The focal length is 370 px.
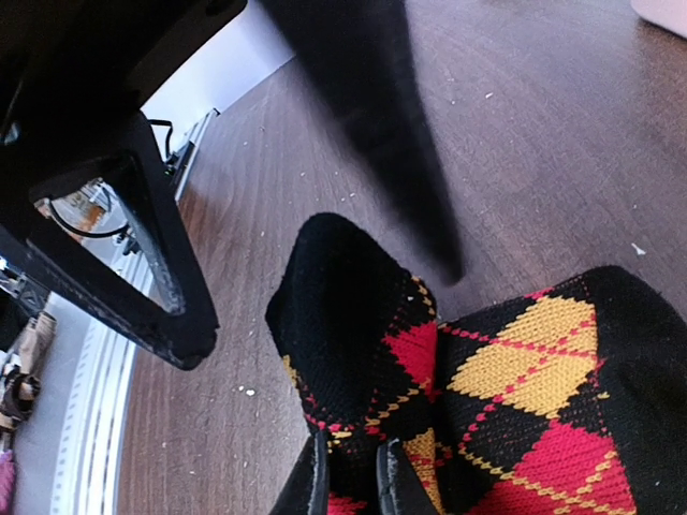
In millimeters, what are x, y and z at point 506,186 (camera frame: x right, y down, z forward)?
(60, -27, 130)

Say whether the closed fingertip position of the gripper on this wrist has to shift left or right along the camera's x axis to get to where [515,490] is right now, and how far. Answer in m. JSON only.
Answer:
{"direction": "right", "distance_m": 0.036}

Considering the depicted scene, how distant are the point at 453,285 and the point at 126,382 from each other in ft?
0.749

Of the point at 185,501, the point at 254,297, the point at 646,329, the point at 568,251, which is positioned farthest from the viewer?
the point at 254,297

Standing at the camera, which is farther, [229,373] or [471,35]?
[471,35]

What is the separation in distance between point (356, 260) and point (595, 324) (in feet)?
0.194

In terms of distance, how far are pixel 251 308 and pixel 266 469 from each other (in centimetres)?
8.1

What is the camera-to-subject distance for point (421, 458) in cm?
7.5

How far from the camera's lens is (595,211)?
10.2 cm

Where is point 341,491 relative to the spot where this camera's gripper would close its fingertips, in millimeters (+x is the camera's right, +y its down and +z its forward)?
(-3, -5, -28)

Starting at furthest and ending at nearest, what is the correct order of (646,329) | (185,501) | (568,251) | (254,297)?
1. (254,297)
2. (185,501)
3. (568,251)
4. (646,329)

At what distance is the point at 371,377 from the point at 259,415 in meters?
0.080

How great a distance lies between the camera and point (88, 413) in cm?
22.0

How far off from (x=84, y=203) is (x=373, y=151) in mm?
697

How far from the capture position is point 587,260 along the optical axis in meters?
0.096

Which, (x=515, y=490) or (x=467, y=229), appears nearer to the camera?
(x=515, y=490)

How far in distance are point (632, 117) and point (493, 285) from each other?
0.095m

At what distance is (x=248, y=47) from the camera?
0.508 metres

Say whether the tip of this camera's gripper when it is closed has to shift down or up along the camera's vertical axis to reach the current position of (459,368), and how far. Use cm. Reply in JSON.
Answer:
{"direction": "up", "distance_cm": 2.5}

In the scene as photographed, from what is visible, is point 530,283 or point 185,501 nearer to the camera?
point 530,283

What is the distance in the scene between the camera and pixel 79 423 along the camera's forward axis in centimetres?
22.1

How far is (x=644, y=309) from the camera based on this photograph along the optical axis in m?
0.064

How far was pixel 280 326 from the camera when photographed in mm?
90

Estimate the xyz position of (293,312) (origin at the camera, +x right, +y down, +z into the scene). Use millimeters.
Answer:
(-13, 13, 84)

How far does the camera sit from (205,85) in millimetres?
543

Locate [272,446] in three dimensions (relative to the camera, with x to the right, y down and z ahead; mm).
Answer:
(-29, 72, 122)

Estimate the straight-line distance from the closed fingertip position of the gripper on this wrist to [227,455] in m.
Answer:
0.072
